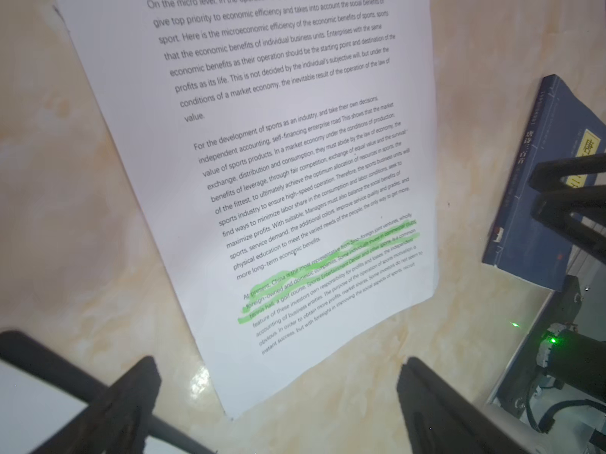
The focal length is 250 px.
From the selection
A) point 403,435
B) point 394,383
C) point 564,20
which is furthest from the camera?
point 564,20

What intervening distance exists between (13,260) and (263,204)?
112 millimetres

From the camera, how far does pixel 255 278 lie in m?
0.15

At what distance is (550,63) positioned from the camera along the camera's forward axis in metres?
0.28

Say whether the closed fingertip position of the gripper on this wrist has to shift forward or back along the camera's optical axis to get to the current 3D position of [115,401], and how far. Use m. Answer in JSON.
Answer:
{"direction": "back", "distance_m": 0.027}

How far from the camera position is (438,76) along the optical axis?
0.20 meters

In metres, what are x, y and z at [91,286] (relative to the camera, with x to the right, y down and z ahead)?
(-0.098, 0.026, 0.108)

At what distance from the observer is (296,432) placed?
0.19 meters

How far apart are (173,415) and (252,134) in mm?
154

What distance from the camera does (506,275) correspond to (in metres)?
0.31

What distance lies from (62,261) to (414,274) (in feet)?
0.78

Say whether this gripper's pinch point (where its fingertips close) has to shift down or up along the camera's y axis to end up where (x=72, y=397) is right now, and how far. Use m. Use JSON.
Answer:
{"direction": "down", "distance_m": 0.024}

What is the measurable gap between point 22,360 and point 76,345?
1.9 cm

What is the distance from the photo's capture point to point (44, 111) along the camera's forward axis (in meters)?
0.09

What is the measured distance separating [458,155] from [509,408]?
1.077 ft

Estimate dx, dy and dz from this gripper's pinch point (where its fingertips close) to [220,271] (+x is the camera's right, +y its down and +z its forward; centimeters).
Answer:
(-3.6, -2.8, 4.4)

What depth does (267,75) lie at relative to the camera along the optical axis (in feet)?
0.44

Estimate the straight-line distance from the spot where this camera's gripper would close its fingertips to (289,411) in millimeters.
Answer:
112

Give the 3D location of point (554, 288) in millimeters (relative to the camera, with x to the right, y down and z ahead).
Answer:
(291, 67, 327)

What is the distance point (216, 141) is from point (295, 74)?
5.8 cm

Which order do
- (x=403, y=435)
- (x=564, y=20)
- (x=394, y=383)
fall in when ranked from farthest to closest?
(x=564, y=20) → (x=403, y=435) → (x=394, y=383)

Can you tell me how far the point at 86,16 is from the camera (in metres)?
0.09

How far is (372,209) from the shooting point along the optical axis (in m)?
0.19

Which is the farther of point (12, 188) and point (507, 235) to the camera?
point (507, 235)

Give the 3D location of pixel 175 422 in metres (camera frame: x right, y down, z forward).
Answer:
(-0.073, 0.104, 0.139)

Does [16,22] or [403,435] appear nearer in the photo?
[16,22]

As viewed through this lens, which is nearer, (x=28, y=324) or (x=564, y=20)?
(x=28, y=324)
